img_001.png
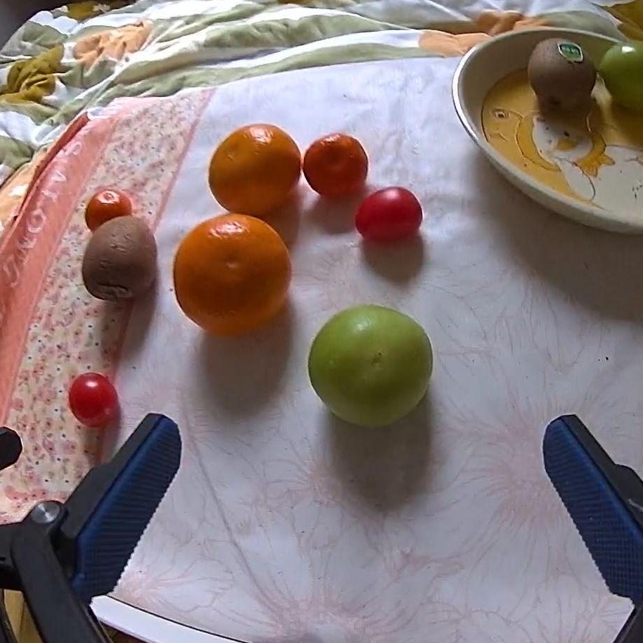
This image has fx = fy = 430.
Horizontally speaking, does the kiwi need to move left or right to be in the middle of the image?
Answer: left
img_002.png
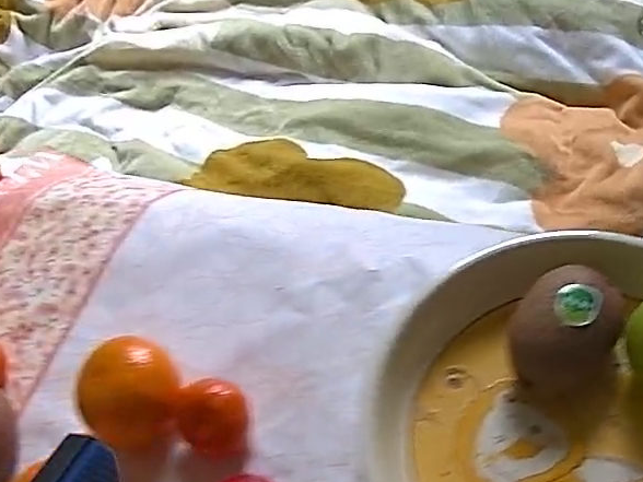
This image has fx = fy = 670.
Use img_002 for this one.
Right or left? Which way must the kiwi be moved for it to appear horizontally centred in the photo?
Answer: left
